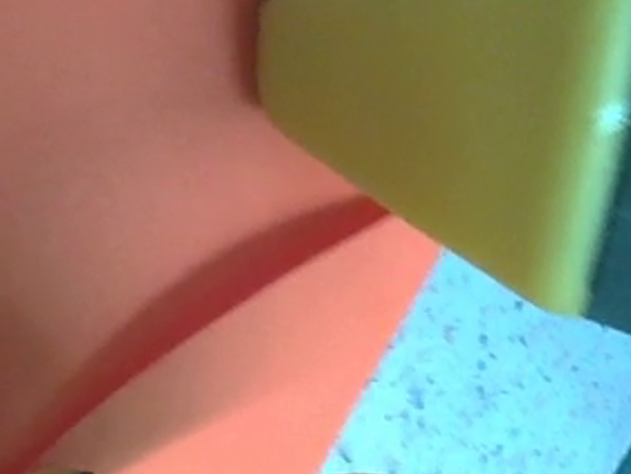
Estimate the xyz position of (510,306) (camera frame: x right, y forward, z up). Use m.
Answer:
(0.048, 0.229, -0.017)

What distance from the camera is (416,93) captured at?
83 mm

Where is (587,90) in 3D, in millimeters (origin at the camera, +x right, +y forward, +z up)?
(22, 73, 12)

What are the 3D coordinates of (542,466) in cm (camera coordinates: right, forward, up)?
(6.3, 25.9, -6.4)

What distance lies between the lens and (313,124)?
0.092m

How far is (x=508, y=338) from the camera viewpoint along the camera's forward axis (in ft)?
0.755

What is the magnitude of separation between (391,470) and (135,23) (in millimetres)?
135

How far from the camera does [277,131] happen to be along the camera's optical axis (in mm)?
102

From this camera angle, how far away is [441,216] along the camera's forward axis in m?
0.087

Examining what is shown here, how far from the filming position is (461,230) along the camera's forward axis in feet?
0.282

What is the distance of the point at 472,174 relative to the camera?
83 mm

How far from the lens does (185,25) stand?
90 millimetres

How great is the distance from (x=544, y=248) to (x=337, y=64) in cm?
2.6

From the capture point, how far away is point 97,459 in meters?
0.112

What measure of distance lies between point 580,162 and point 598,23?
0.012 m

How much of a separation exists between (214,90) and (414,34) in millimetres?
25
